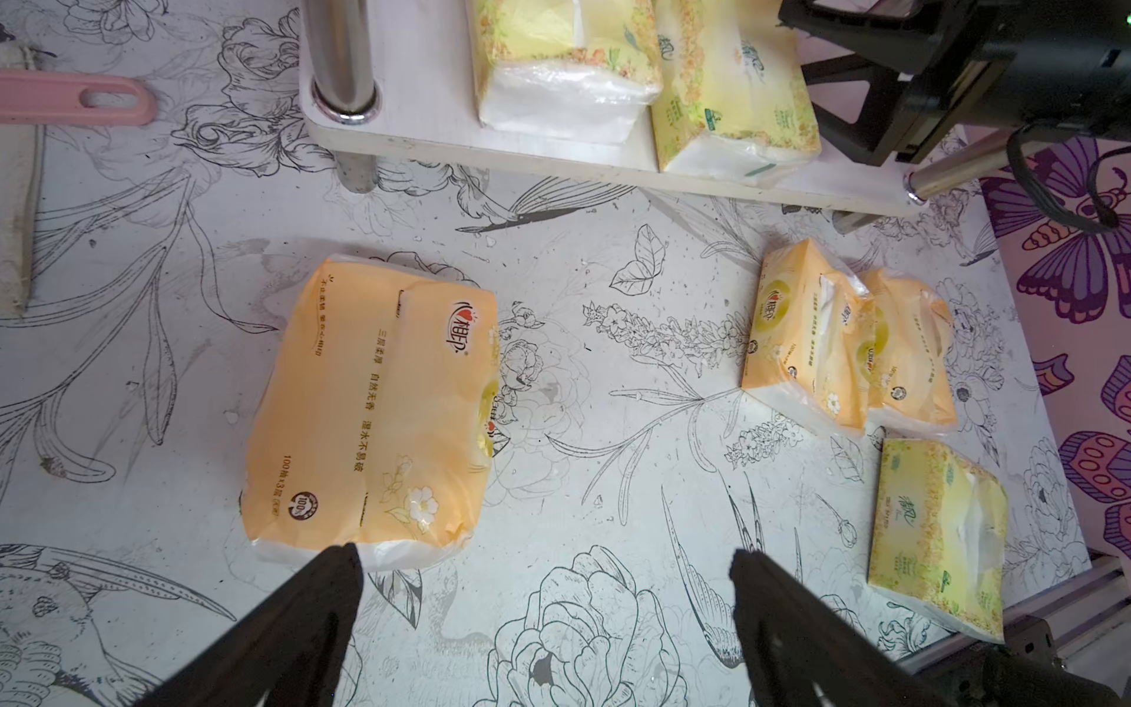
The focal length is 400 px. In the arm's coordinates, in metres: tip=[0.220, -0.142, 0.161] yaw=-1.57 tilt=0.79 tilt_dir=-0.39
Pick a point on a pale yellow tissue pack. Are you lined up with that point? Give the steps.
Pale yellow tissue pack: at (371, 443)
Going straight down, the gripper lands at: (467, 512)
Offset right in the image ≈ -0.046 m
Offset up in the image ≈ 0.030 m
Image right, in the arm's axes = (cos(yaw), sin(yaw)) = (cos(-1.57), sin(-1.57)) = (0.001, -1.000)
Image up, in the arm's axes = (-sin(yaw), cos(yaw)) = (1.000, 0.001)
Move = offset right × image right + offset up × image up = -0.046 × (0.001, -1.000) + 0.030 × (1.000, 0.001) = (0.030, 0.046) m
Target = tip + move = (0.220, -0.142) + (0.030, 0.046) = (0.250, -0.096) m
Distance to move = √(0.030² + 0.046²) = 0.055 m
Lined up (within 0.02 m)? 0.055 ≥ 0.02, so no
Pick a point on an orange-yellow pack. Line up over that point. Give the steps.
Orange-yellow pack: at (810, 327)
Going straight down, the gripper lands at: (467, 512)
Offset right in the image ≈ 0.267 m
Offset up in the image ≈ 0.116 m
Image right, in the arm's axes = (cos(yaw), sin(yaw)) = (cos(-1.57), sin(-1.57)) = (0.001, -1.000)
Image up, in the arm's axes = (-sin(yaw), cos(yaw)) = (1.000, 0.001)
Move = offset right × image right + offset up × image up = 0.267 × (0.001, -1.000) + 0.116 × (1.000, 0.001) = (0.116, -0.267) m
Target = tip + move = (0.220, -0.142) + (0.116, -0.267) = (0.336, -0.409) m
Distance to move = √(0.116² + (-0.267)²) = 0.291 m
Lined up before the move (within 0.02 m)? 0.291 ≥ 0.02, so no
